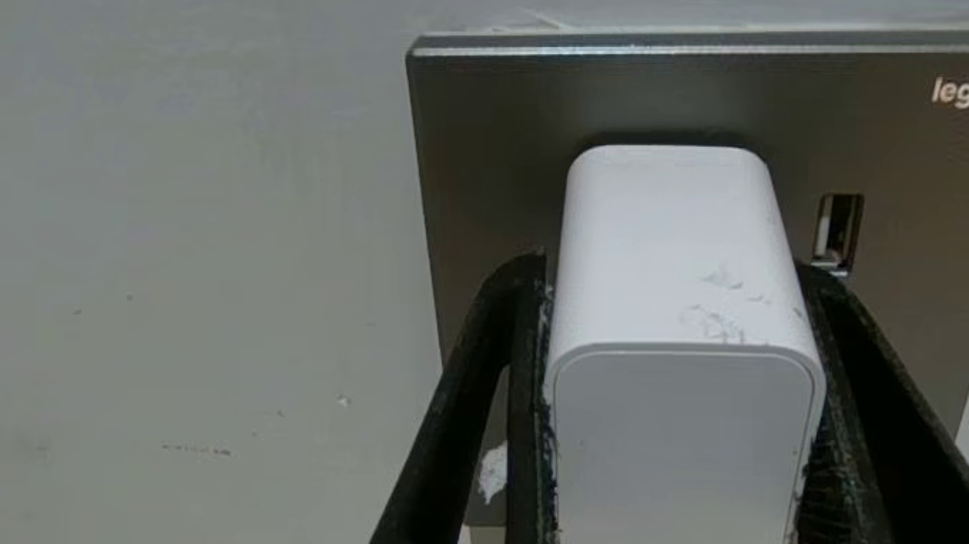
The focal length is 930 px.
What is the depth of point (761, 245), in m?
0.11
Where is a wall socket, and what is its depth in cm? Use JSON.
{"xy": [925, 174], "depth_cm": 13.9}
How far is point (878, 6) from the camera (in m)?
0.14
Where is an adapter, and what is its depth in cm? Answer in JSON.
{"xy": [679, 402], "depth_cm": 9.8}
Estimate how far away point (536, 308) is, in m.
0.12
